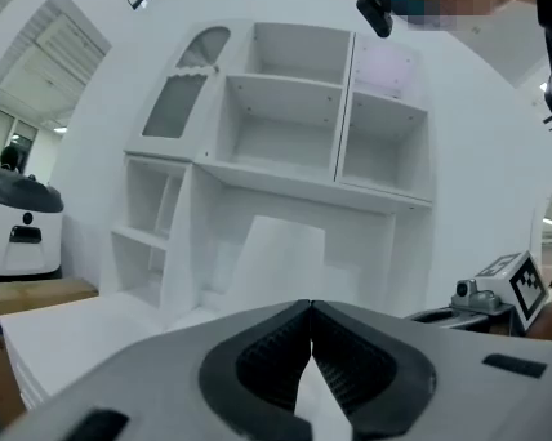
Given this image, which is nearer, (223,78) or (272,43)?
(223,78)

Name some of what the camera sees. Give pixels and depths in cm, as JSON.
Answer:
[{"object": "lamp shade", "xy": [271, 255], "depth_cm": 24.7}]

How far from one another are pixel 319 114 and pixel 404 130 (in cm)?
33.1

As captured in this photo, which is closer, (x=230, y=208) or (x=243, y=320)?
(x=243, y=320)

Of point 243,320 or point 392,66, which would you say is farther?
point 392,66

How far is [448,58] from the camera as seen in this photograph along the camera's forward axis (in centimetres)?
68.1

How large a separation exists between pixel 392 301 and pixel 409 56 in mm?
962

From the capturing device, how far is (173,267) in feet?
1.802

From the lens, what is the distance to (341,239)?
70.2 cm

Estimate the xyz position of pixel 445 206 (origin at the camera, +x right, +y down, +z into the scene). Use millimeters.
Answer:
(720, -48, 645)

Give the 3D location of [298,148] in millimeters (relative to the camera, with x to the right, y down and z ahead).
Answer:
(86, -287, 744)

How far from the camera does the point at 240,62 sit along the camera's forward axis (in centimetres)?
60.5

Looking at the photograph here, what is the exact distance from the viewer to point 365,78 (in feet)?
2.299

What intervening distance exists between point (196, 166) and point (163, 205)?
355 millimetres

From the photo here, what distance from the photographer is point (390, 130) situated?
61.5 cm

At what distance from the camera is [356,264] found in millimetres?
687

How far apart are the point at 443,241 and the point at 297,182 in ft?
2.224

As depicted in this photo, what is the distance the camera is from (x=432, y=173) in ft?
1.417
